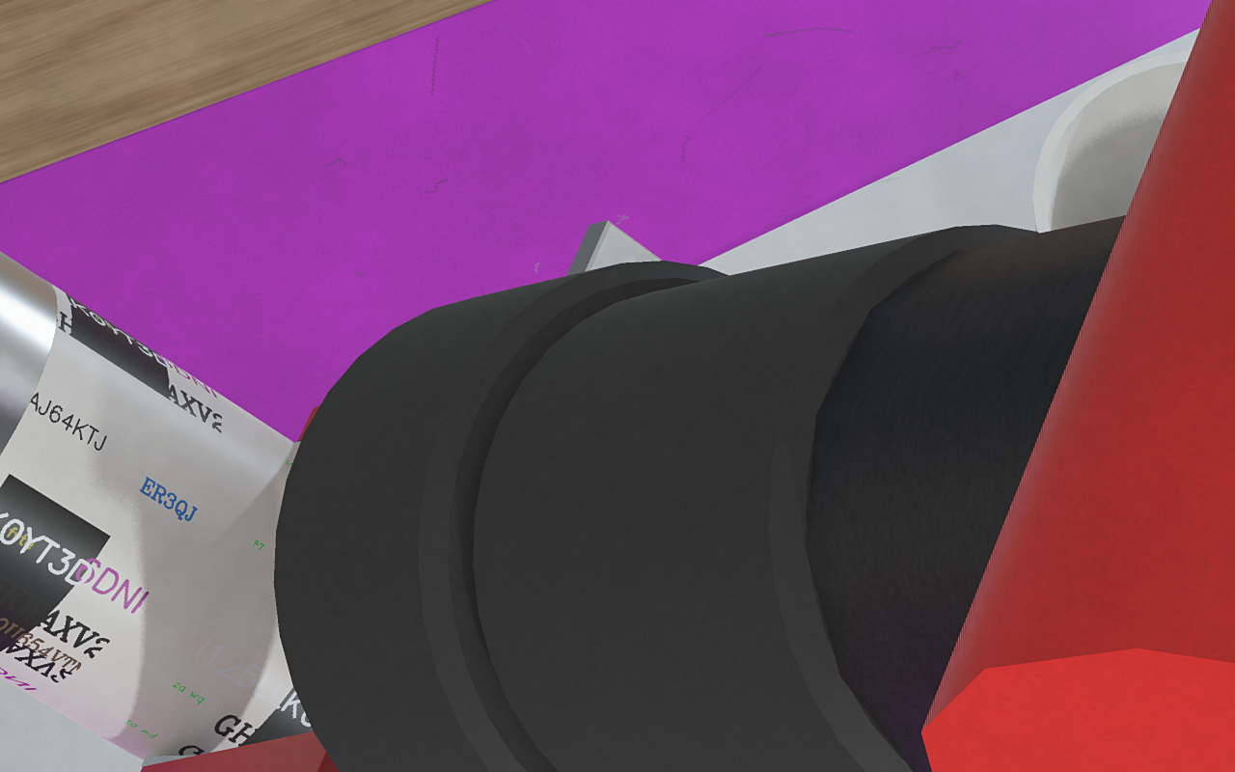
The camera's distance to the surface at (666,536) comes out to 38.7 cm.
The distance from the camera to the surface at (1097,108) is 79.9 cm.
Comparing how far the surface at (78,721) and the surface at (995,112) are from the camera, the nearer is the surface at (78,721).
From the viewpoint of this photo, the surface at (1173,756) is 30.1 cm away.
